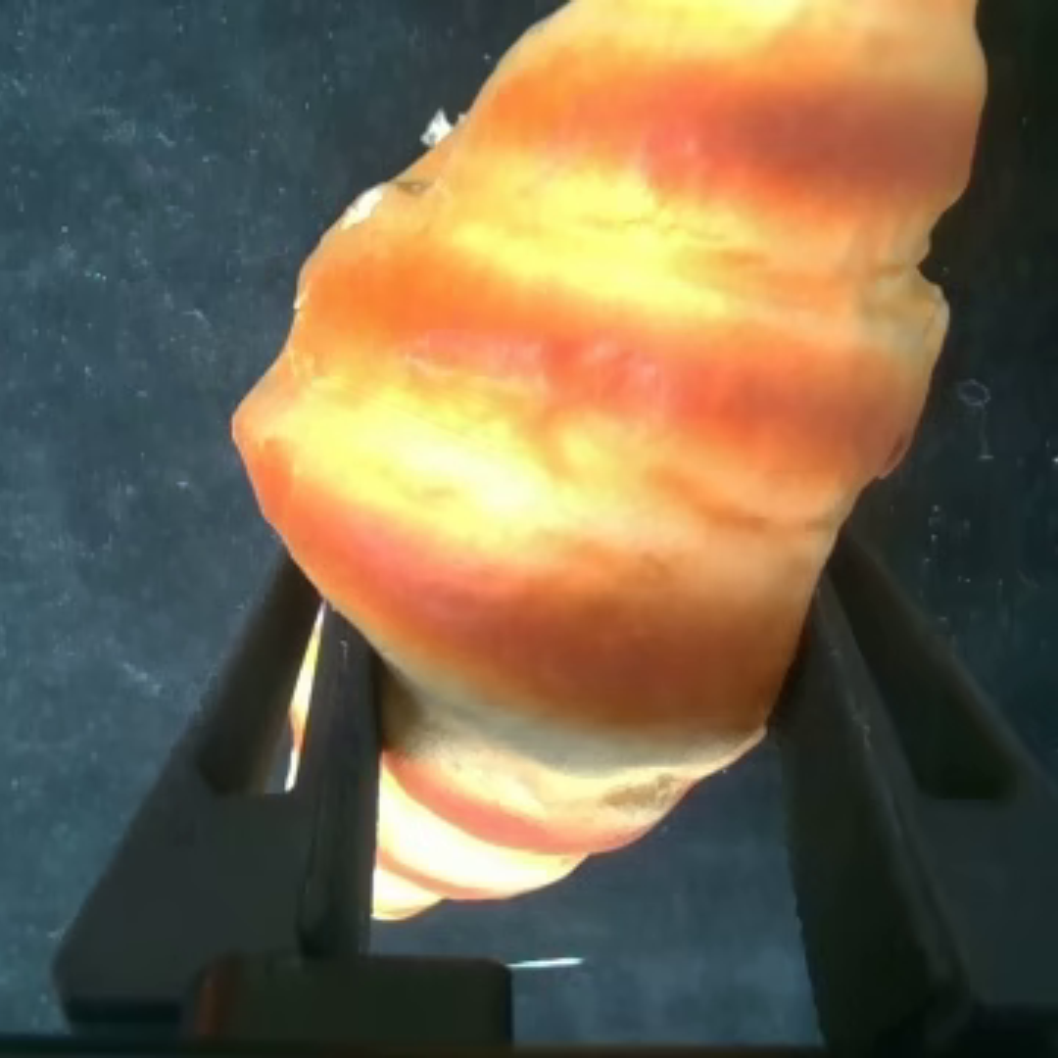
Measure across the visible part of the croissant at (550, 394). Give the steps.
Real span ≈ 6.5 cm
Edge pixels: (305, 270), (835, 538)
Span in pixels = √((835 − 305)² + (538 − 270)²) = 594 px
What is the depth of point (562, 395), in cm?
9.3
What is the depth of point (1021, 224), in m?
0.11
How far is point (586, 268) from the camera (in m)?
0.09
